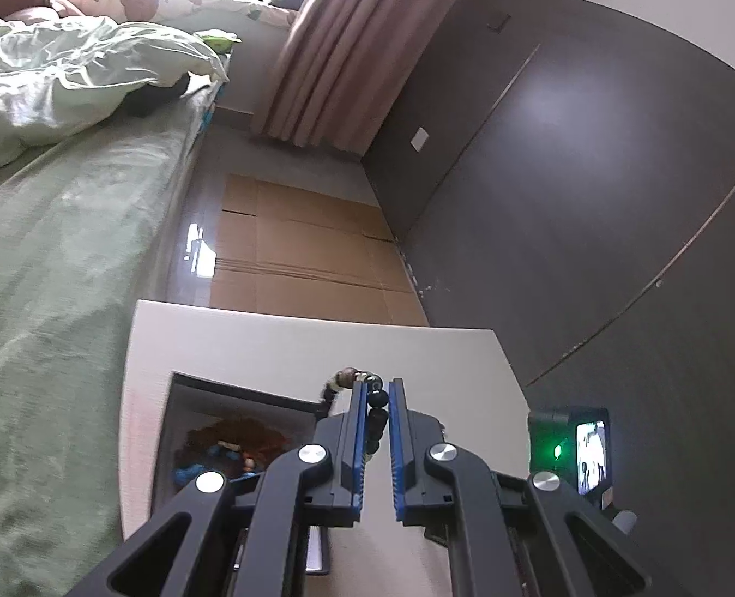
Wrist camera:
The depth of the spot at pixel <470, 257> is 100cm.
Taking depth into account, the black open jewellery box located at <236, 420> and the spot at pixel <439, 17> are 173cm apart.
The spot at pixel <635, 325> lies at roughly 53cm from the camera.
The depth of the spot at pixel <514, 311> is 83cm.
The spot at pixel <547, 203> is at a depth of 76cm.
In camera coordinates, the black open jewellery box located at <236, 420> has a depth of 21cm.
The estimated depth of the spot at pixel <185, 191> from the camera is 81cm.
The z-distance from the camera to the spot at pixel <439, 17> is 113cm.
